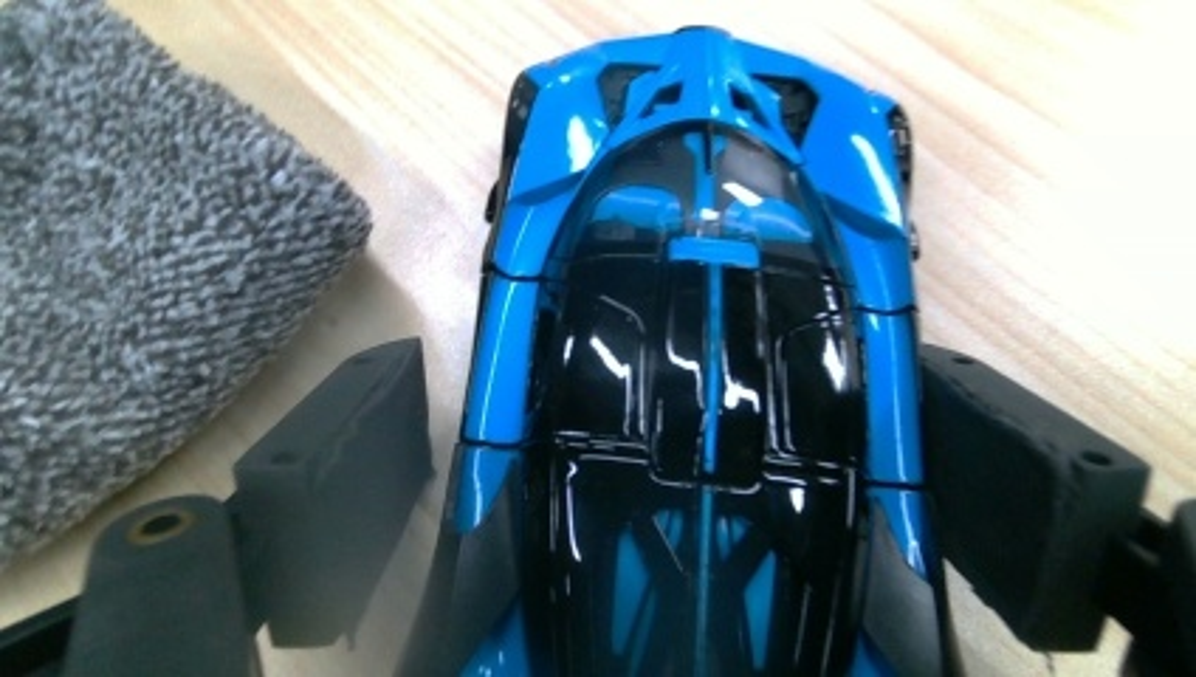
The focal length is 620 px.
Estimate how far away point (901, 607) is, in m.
0.06
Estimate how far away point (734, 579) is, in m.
0.06
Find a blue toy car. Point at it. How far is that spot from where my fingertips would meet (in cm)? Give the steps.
Where the fingertips would meet: pixel (645, 373), depth ≈ 11.2 cm
Blue toy car: pixel (686, 534), depth ≈ 6.3 cm
Ahead = object depth - fingertip depth = 6.3 - 11.2 = -4.9 cm
Right of the fingertips ≈ 0.0 cm
Down from the fingertips ≈ 1.4 cm
Distance = √(ahead² + right² + down²) = √((-4.9)² + 0.0² + 1.4²) = 5.1 cm
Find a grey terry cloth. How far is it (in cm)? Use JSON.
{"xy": [184, 229], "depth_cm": 9.7}
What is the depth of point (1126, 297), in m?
0.12
